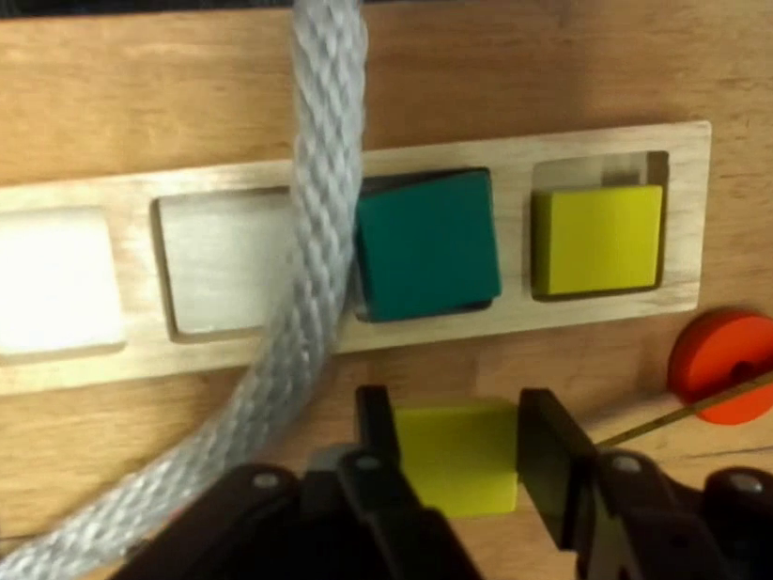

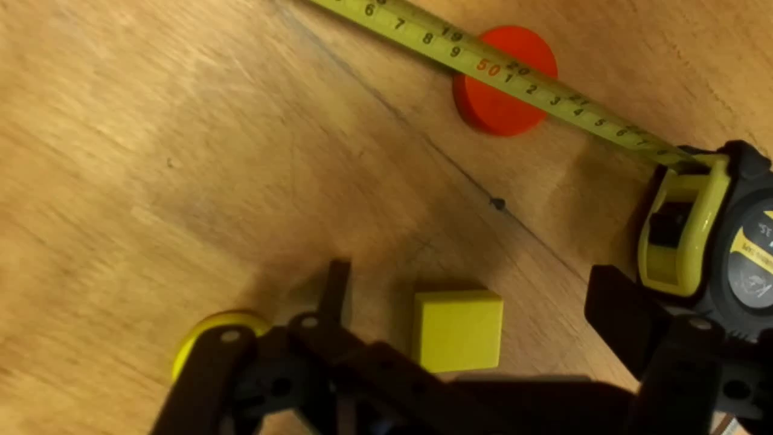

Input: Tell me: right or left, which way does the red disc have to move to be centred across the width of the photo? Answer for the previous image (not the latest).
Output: left
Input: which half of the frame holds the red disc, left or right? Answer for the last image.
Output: right
